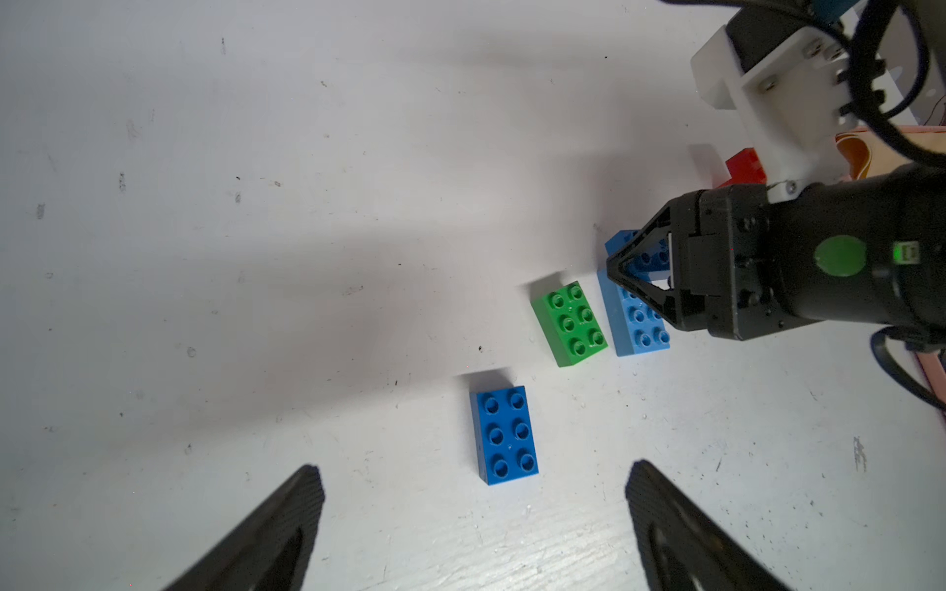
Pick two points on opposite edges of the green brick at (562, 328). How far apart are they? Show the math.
True span ≈ 3.6 cm
Edges: (545, 336), (593, 314)
Span in the image = sqrt((593 - 545)^2 + (336 - 314)^2) = 53 px
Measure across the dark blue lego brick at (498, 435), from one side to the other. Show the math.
True span ≈ 3.4 cm
Edges: (476, 440), (531, 430)
Span in the image = sqrt((531 - 476)^2 + (440 - 430)^2) = 56 px
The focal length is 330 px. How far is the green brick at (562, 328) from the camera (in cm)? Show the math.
Distance from the camera = focal length * true span / span in the image = 330 * 3.6 / 53 = 22.4 cm
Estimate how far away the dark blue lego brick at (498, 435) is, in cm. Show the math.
Distance from the camera = focal length * true span / span in the image = 330 * 3.4 / 56 = 20.0 cm
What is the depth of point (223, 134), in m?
0.22
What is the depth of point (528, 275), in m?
0.25
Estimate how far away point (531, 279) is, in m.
0.25
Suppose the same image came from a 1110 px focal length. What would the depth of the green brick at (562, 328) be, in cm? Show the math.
Distance from the camera = focal length * true span / span in the image = 1110 * 3.6 / 53 = 75.4 cm
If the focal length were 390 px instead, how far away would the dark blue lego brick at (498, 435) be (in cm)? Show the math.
Distance from the camera = focal length * true span / span in the image = 390 * 3.4 / 56 = 23.7 cm
